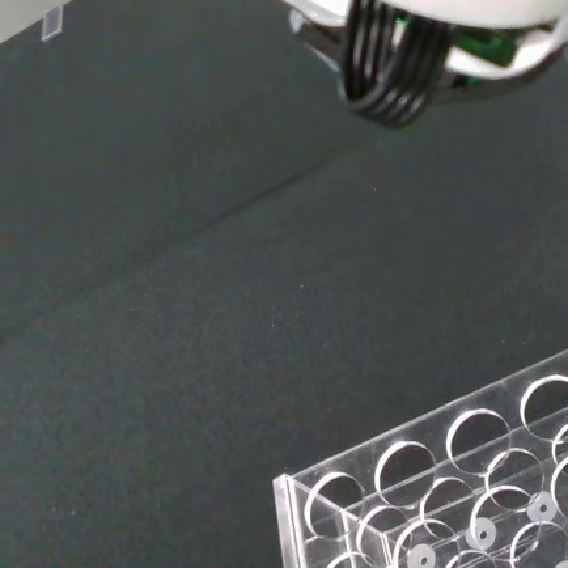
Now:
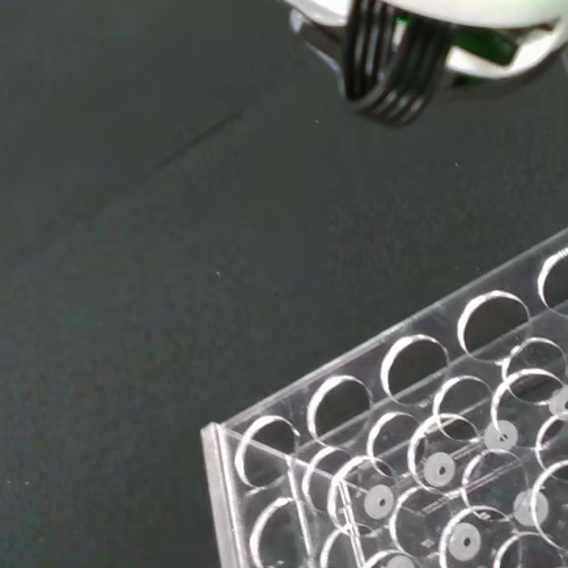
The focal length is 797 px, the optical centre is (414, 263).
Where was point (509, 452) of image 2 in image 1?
[552, 522]
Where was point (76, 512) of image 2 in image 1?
[122, 545]
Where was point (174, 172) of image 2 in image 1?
[235, 225]
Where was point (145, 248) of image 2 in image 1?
[203, 295]
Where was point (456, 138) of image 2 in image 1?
[509, 219]
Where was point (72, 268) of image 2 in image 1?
[130, 309]
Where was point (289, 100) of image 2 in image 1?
[350, 168]
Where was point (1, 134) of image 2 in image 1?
[66, 173]
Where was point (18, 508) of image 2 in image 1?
[64, 537]
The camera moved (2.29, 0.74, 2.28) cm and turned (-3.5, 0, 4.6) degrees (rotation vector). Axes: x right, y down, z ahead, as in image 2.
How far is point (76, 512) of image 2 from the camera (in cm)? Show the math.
In image 1: (122, 545)
Lens distortion: small
With the camera's turn undone = (122, 545) rotated by (3.5, 0, -4.6) degrees = (149, 513)
Parallax in x = 149 - 76 = 73 px
Pixels from centre = 149 - 414 = -265 px
Depth = (focal length · move right - pixels from centre · move ahead) / parallax = (797 · 2.29 - (-265) · 2.28) / 73 = (1825.13 - (-604.2)) / 73 = 2429.33 / 73 = 33.3 cm
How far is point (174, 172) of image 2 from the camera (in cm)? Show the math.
In image 1: (235, 225)
Lens distortion: small
With the camera's turn undone = (235, 225) rotated by (3.5, 0, -4.6) degrees = (230, 191)
Parallax in x = 230 - 174 = 56 px
Pixels from centre = 230 - 414 = -184 px
Depth = (focal length · move right - pixels from centre · move ahead) / parallax = (797 · 2.29 - (-184) · 2.28) / 56 = (1825.13 - (-419.52)) / 56 = 2244.65 / 56 = 40.1 cm
